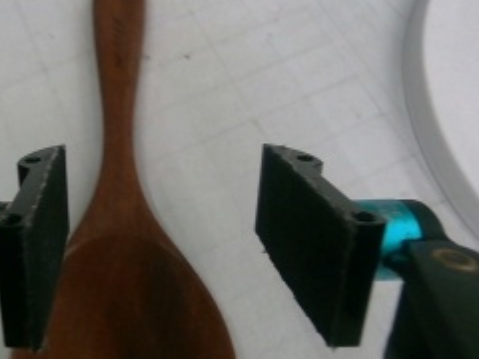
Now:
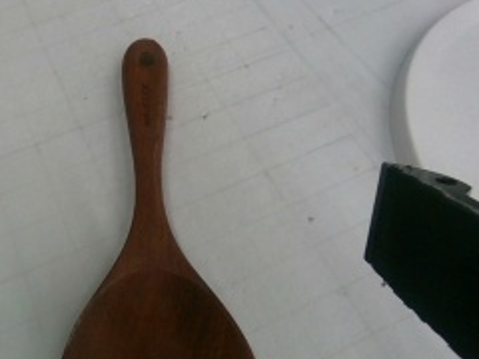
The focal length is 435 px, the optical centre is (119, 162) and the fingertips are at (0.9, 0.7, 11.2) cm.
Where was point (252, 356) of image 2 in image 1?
[226, 329]
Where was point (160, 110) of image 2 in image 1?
[134, 49]
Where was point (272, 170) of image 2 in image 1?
[262, 118]
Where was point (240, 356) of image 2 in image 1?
[213, 329]
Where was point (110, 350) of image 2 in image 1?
[71, 321]
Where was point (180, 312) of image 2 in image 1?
[149, 280]
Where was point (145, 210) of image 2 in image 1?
[113, 167]
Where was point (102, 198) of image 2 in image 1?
[68, 151]
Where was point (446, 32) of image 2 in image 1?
out of view
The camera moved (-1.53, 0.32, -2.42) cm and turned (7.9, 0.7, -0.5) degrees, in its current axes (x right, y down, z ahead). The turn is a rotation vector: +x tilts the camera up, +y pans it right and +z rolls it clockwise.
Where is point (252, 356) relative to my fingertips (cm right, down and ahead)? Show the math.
Match in image 1: (226, 329)
Lens distortion: small
Corrected for the turn = (226, 329) rotated by (-7.9, -0.7, 0.5) degrees = (225, 403)
Parallax in y = 403 - 356 = 47 px
Pixels from centre = 403 - 162 = 241 px
Depth = (focal length × move down - pixels from centre × move ahead) / parallax = (435 × 0.32 - 241 × (-2.42)) / 47 = (139.2 - (-583.22)) / 47 = 722.42 / 47 = 15.4 cm
Right of the camera = (x - centre x) × depth / focal length = (252 - 119) × 15.4 / 435 = 4.7 cm
Down from the camera = (y - centre y) × depth / focal length = (356 - 162) × 15.4 / 435 = 6.9 cm
From the fingertips = (right, down, depth) - fingertips = (4.7, 6.9, 15.4) - (0.9, 0.7, 11.2) = (3.8, 6.2, 4.2) cm
Is that point where the fingertips would close? no
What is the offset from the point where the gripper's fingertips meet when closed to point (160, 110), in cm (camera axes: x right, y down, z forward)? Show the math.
Match in image 1: (134, 49)
Lens distortion: small
Corrected for the turn = (134, 49) rotated by (-7.9, -0.7, 0.5) degrees = (129, 111)
Parallax in x = 129 - 160 = -31 px
Pixels from centre = 129 - 119 = 10 px
Depth = (focal length × move right - pixels from centre × move ahead) / parallax = (435 × (-1.53) - 10 × (-2.42)) / (-31) = (-665.55 - (-24.2)) / (-31) = -641.35 / (-31) = 20.7 cm
Right of the camera = (x - centre x) × depth / focal length = (160 - 119) × 20.7 / 435 = 2.0 cm
Down from the camera = (y - centre y) × depth / focal length = (110 - 162) × 20.7 / 435 = -2.5 cm
From the fingertips = (right, down, depth) - fingertips = (2.0, -2.5, 20.7) - (0.9, 0.7, 11.2) = (1.1, -3.2, 9.5) cm
Is that point where the fingertips would close? no
